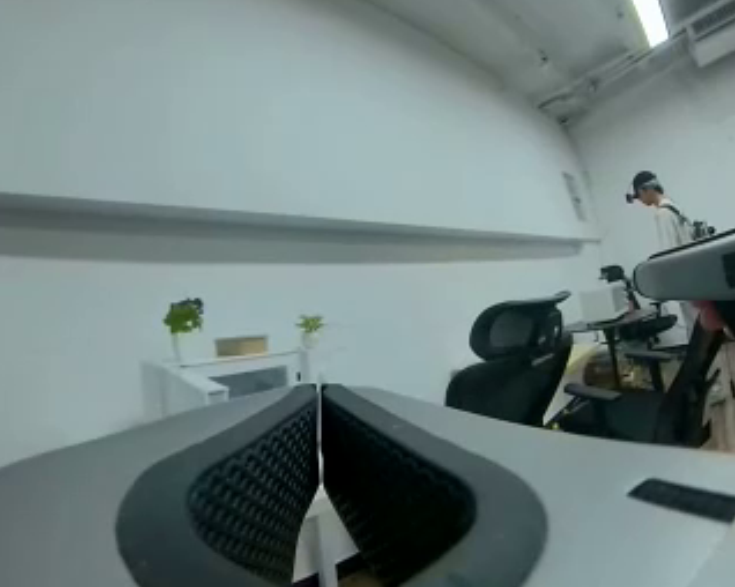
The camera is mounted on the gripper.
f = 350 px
Which object has the greater depth, the surface at (350, 444) or the surface at (373, 56)? Reply in plain English. Of the two, the surface at (350, 444) and the surface at (373, 56), the farther is the surface at (373, 56).
distance camera the surface at (45, 176)
Reply in plain English. The surface at (45, 176) has a depth from the camera of 0.7m.
How far is the surface at (523, 192) from the surface at (45, 176)? Reply in plain English. A string stretched from the surface at (523, 192) to the surface at (45, 176) would measure 3.0m.
Given the surface at (523, 192) and the surface at (451, 100), return the one farther from the camera. Reply in plain English. Checking the surface at (523, 192) against the surface at (451, 100), the farther from the camera turns out to be the surface at (523, 192).
Camera-to-surface at (606, 398) range? Reply in plain English. Seen from the camera, the surface at (606, 398) lies at a depth of 1.3m.
How far into the scene is the surface at (82, 47), counting from the camera? Reply in plain English. The scene depth at the surface at (82, 47) is 0.8m.
How far is the surface at (606, 398) located from the surface at (373, 56)? Reply in plain English. As the crow flies, the surface at (606, 398) to the surface at (373, 56) is 2.1m.
